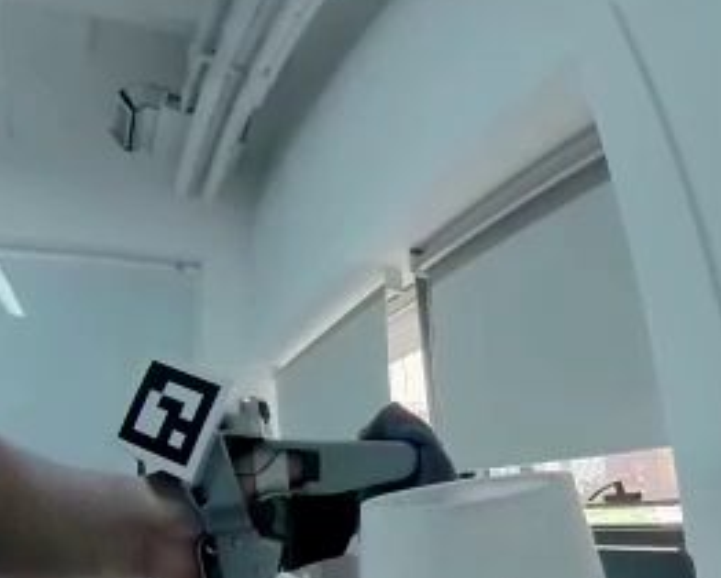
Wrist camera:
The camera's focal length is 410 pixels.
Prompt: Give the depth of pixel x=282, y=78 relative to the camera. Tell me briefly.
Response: I'd say 227.9 cm.

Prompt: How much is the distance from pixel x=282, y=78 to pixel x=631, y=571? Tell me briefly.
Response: About 251.9 cm.

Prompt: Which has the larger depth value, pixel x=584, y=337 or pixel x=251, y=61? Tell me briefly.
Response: Pixel x=251, y=61, it's more distant.

